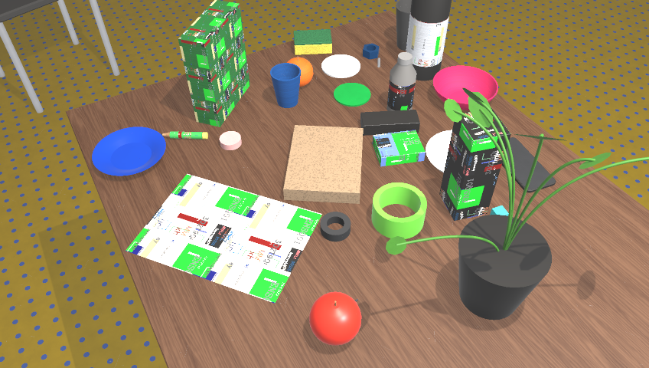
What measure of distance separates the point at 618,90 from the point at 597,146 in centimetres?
42.7

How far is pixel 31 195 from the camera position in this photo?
2.105m

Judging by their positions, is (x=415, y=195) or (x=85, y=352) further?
(x=85, y=352)

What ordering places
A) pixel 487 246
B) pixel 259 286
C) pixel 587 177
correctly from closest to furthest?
pixel 487 246 < pixel 259 286 < pixel 587 177

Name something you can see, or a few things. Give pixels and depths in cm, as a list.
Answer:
- sponge (312, 41): 142.2 cm
- plate (128, 151): 119.1 cm

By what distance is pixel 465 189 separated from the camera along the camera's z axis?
3.269ft

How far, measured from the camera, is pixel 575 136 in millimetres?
2304

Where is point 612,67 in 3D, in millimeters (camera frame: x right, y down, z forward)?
(1350, -547, 2641)

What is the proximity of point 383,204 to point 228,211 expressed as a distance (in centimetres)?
29.7

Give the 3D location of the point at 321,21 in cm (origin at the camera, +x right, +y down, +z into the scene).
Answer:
(-1.4, -85.1, 295.0)

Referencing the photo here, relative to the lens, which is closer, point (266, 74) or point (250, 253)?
point (250, 253)

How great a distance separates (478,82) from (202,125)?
64.5 centimetres

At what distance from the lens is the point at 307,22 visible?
2941mm

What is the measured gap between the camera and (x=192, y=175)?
1.144 meters

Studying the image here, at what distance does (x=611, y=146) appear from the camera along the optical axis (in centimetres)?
226.0

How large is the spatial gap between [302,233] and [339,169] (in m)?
0.156

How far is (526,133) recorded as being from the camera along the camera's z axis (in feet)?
4.019

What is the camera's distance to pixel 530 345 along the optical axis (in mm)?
880
